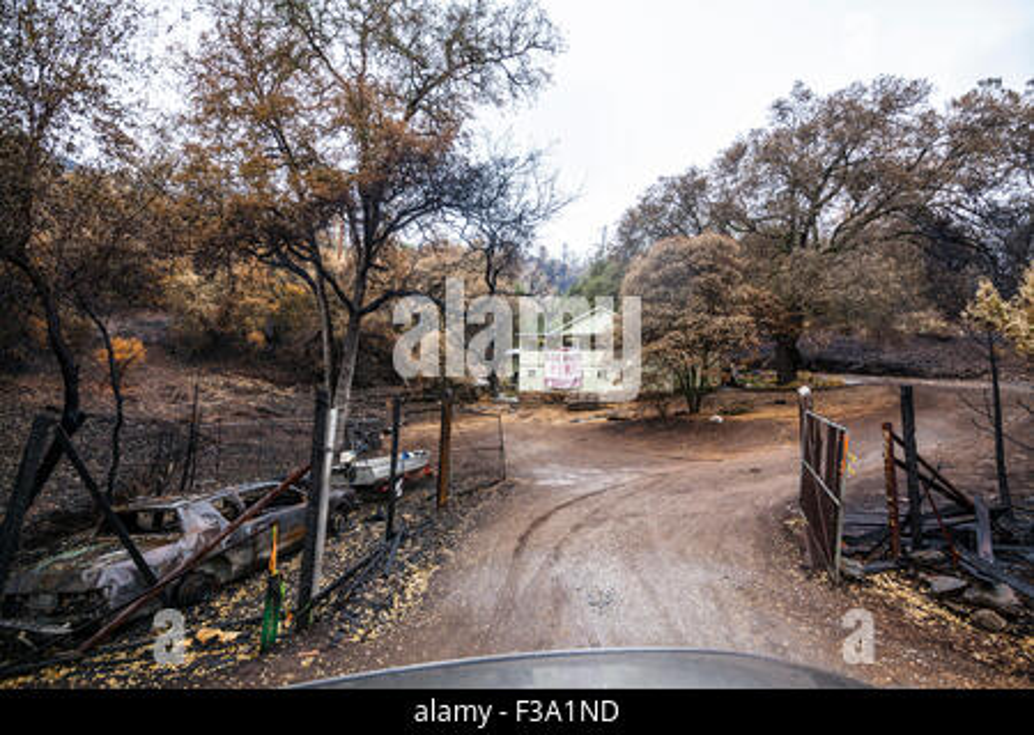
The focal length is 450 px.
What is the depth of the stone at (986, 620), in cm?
441.8
